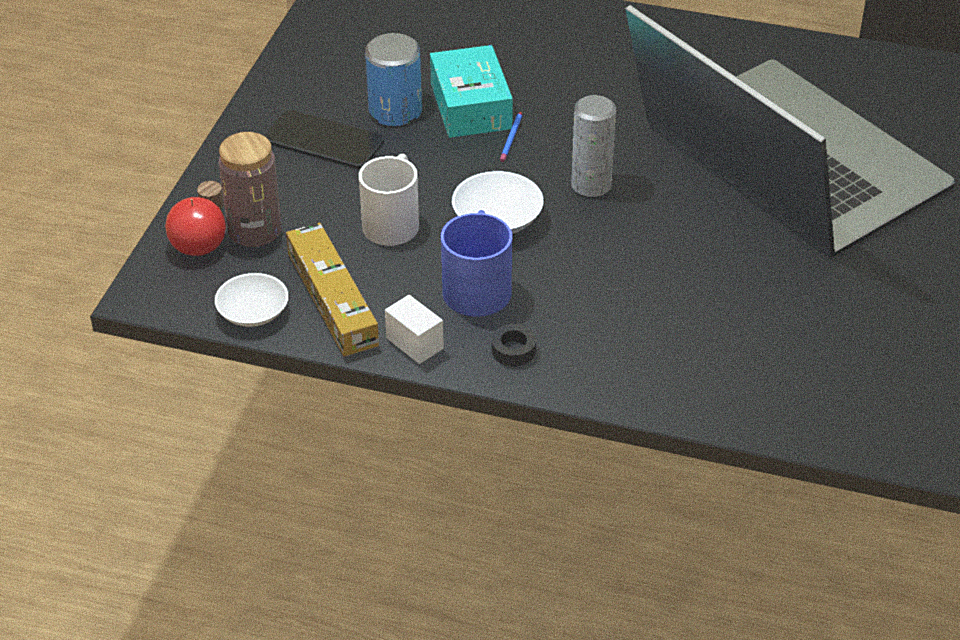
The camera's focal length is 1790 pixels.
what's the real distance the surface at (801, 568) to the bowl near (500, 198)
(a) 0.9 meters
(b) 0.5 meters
a
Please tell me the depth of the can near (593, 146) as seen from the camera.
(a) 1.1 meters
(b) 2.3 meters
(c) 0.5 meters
b
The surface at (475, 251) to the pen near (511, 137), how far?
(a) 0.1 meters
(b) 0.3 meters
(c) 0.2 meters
b
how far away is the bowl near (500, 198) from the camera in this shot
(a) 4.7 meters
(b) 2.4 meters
b
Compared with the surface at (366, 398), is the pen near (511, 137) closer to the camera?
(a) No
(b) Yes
b
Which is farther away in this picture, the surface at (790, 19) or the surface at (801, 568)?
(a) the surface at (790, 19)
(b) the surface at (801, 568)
a
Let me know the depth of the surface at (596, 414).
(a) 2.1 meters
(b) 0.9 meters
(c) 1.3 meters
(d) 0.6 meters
a
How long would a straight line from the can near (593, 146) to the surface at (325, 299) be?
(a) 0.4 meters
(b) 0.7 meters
a
